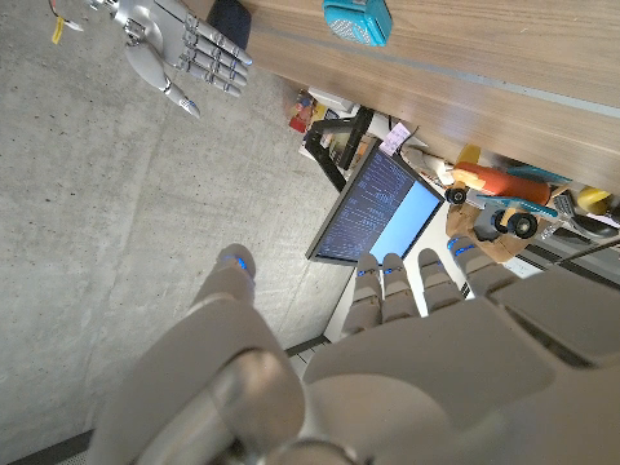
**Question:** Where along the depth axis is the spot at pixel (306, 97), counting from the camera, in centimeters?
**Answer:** 119.5 centimeters

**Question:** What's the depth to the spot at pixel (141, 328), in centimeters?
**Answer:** 126.2 centimeters

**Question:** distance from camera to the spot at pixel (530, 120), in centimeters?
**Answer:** 39.2 centimeters

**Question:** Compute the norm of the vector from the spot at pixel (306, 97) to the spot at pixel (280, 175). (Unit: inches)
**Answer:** 15.1 inches

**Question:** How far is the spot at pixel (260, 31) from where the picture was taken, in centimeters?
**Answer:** 65.3 centimeters

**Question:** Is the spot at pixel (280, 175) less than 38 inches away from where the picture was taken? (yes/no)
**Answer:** no

